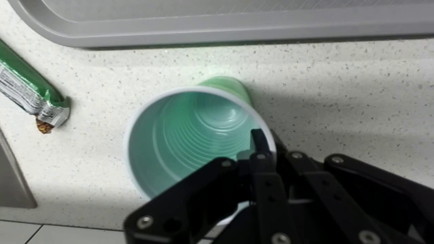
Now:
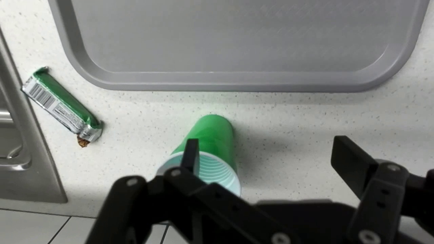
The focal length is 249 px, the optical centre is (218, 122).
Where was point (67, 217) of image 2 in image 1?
[38, 226]
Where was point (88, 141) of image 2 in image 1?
[51, 125]
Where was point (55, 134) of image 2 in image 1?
[11, 118]
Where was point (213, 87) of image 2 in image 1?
[222, 36]
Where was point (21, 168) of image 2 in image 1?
out of view
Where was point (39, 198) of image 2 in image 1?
[1, 202]
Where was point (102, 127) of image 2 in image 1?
[69, 106]
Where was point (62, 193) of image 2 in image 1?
[29, 196]
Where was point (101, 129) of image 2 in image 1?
[67, 108]
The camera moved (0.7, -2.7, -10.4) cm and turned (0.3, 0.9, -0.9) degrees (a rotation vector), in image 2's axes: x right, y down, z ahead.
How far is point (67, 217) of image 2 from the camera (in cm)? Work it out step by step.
In image 1: (38, 226)
Lens distortion: small
Corrected for the turn = (38, 226) rotated by (-0.3, -0.9, 0.9) degrees = (30, 226)
Parallax in x = 30 - 67 = -37 px
Pixels from centre = 30 - 218 = -188 px
Depth = (focal length * move right - pixels from centre * move ahead) / parallax = (249 * 0.7 - (-188) * (-10.4)) / (-37) = (174.3 - 1955.2) / (-37) = -1780.9 / (-37) = 48.1 cm
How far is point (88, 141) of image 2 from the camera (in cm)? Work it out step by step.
In image 1: (51, 125)
Lens distortion: small
Corrected for the turn = (51, 125) rotated by (-0.3, -0.9, 0.9) degrees = (45, 124)
Parallax in x = 45 - 88 = -43 px
Pixels from centre = 45 - 218 = -173 px
Depth = (focal length * move right - pixels from centre * move ahead) / parallax = (249 * 0.7 - (-173) * (-10.4)) / (-43) = (174.3 - 1799.2) / (-43) = -1624.9 / (-43) = 37.8 cm
